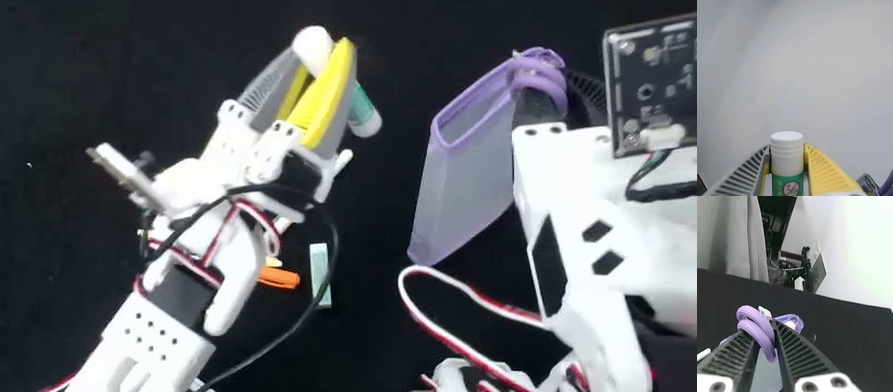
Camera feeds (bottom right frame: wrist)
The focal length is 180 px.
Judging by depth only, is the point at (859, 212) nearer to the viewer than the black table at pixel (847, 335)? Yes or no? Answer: No.
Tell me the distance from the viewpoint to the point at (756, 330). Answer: 11.4 cm.
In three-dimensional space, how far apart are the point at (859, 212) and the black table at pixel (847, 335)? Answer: 74.5 cm.
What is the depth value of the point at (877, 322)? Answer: 61.3 cm.
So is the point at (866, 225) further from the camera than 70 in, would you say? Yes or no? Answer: No.
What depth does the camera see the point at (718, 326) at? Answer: 43.8 cm.
